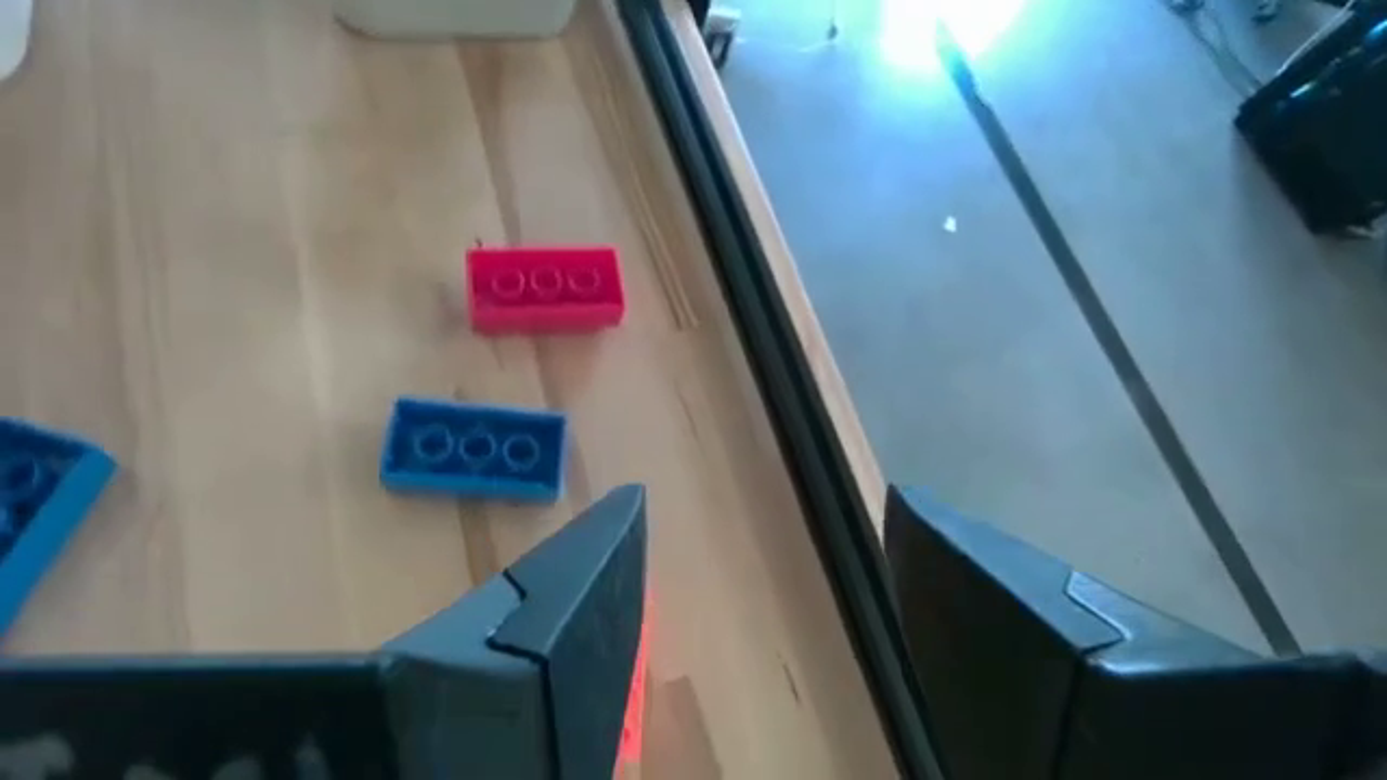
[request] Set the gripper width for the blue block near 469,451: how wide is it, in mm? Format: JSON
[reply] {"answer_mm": 34}
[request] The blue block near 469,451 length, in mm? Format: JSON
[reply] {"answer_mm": 65}
